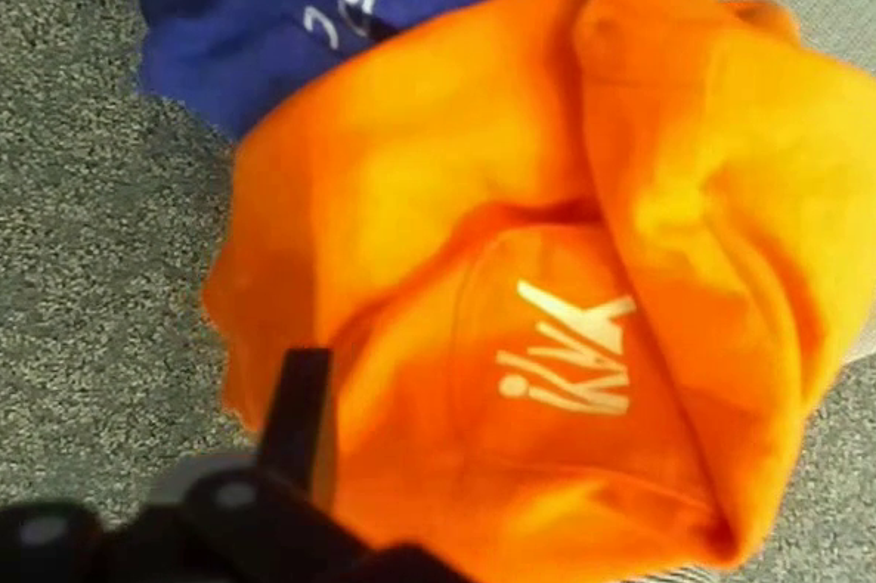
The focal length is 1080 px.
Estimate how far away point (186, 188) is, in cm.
102.3
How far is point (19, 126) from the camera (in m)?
0.978
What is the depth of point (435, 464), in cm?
21.4
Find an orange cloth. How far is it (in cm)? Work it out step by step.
Location: (570, 198)
Endpoints: (256, 127), (825, 389)
Size in the image = √((825 - 256)² + (389 - 127)²) = 626 px
Actual size ≈ 12.4 cm
Distance = focal length · actual size / size in the image = 1080 · 12.4 / 626 = 21.4 cm
